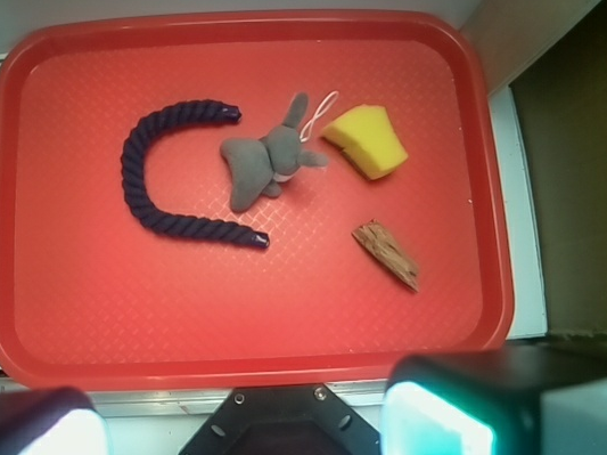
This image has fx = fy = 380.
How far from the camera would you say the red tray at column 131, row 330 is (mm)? Its depth is about 286 mm.
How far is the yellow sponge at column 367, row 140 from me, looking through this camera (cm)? 27.1 cm, roughly.
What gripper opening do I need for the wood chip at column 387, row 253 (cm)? Close to 2.0 cm.
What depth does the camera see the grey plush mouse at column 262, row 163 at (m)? The grey plush mouse at column 262, row 163 sits about 0.264 m away.
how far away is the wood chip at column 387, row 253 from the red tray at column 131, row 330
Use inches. About 7.9 in, straight-line.
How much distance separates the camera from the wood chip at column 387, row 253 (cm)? The depth is 27.5 cm.
